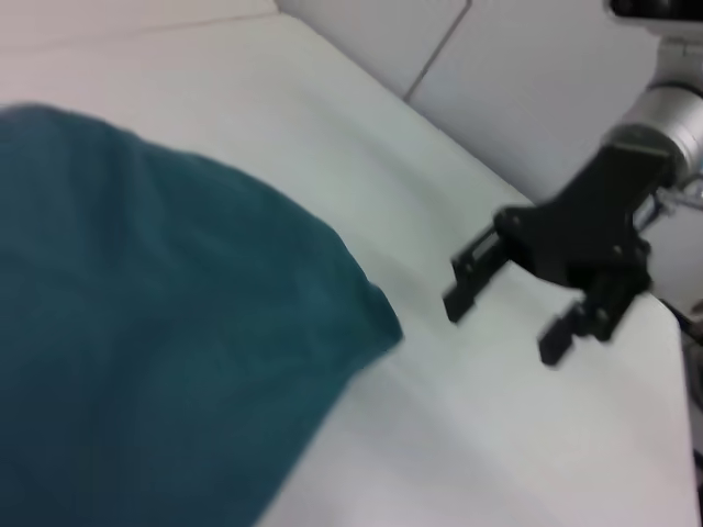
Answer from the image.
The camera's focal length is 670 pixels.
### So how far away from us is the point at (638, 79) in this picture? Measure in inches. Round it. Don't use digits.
twenty-nine inches

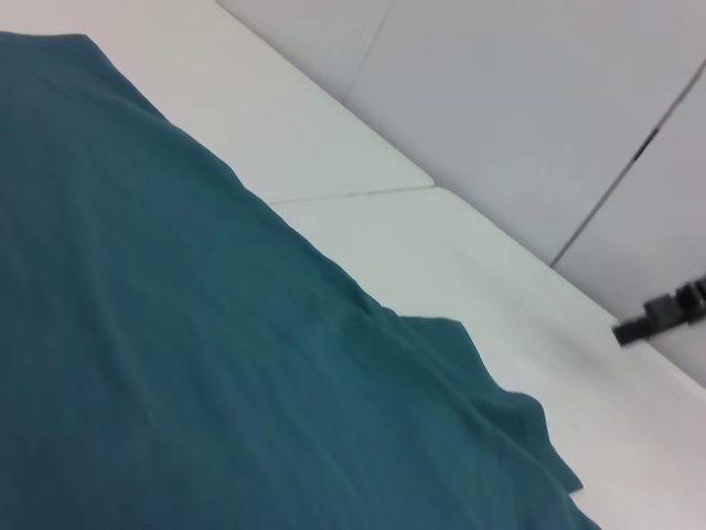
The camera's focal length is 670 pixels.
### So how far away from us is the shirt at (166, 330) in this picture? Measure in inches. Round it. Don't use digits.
sixteen inches

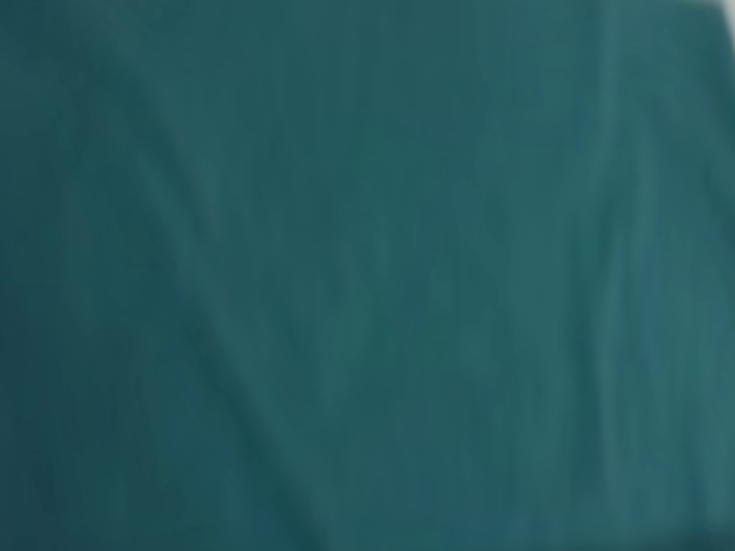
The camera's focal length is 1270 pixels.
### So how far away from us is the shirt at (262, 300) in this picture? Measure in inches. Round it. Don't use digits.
thirteen inches

